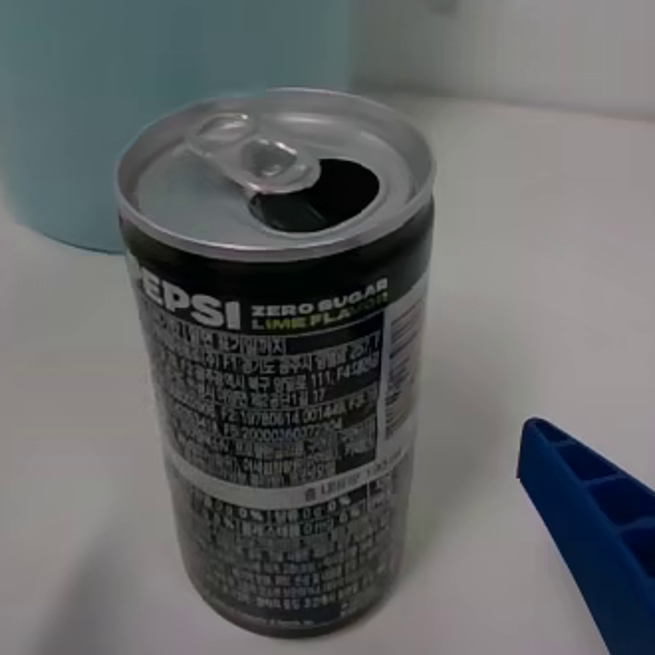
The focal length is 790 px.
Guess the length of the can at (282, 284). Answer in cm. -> 11.0 centimeters
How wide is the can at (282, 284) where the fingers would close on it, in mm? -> 46 millimeters
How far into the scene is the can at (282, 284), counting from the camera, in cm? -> 11.1 centimeters
